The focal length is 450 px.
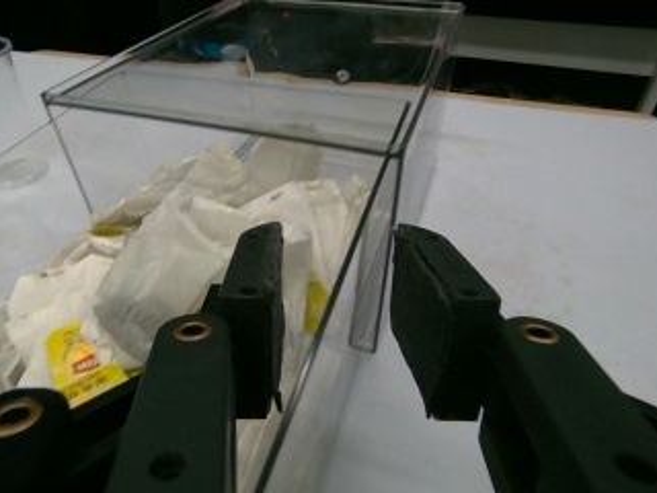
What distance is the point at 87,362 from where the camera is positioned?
0.483ft

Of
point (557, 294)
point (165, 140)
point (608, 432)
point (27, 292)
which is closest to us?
point (608, 432)

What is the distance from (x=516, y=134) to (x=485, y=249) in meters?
0.158

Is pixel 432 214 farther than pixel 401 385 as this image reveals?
Yes

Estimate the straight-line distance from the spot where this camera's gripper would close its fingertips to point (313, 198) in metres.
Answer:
0.071

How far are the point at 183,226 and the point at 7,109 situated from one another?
0.806ft

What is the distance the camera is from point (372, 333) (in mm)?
210

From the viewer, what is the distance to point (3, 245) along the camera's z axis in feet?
0.909

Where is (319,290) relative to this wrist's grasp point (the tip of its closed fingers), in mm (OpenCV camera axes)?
(-5, 10, 55)

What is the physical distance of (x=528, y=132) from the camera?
38.9 centimetres

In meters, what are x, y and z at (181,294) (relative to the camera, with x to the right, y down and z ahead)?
(-0.048, 0.016, 0.143)

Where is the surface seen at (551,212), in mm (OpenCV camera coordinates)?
(147, -23, 305)

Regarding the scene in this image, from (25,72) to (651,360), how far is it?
2.096 ft

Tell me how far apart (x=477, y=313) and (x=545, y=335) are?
11 millimetres

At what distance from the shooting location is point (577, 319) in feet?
0.780

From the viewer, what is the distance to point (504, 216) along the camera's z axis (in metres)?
0.301

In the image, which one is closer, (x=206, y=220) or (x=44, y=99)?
(x=206, y=220)

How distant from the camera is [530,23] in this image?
5.232ft

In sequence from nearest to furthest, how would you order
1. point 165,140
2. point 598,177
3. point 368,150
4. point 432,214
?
1. point 368,150
2. point 165,140
3. point 432,214
4. point 598,177

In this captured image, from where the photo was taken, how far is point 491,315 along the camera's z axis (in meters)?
0.075

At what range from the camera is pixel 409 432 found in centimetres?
19.1

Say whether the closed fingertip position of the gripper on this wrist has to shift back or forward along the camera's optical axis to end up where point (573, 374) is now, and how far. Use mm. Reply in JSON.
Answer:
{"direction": "back", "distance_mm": 50}

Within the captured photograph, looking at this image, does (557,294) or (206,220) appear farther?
(557,294)

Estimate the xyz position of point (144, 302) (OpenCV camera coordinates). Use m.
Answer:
(-0.060, 0.018, 0.142)

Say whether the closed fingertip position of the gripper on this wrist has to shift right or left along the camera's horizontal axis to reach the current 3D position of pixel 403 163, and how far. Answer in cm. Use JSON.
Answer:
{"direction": "right", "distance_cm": 2.2}

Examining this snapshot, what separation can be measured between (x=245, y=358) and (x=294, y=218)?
0.101 metres

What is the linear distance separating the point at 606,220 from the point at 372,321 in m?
0.195
